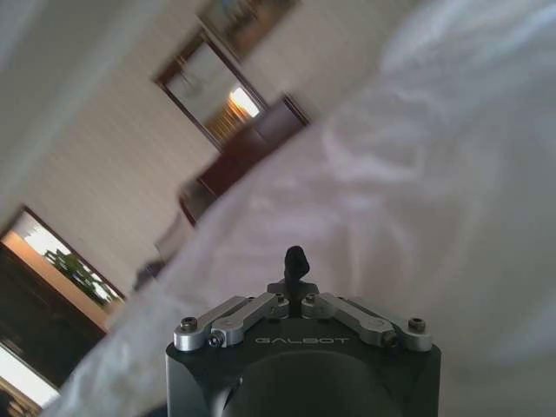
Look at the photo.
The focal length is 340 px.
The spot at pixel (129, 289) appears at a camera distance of 168.3 in.
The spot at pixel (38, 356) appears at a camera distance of 155.6 in.
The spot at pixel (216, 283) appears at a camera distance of 21.2 in.
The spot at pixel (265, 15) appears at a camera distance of 123.2 in.
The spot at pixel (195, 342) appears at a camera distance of 4.7 in.
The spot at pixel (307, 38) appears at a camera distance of 124.3 in.
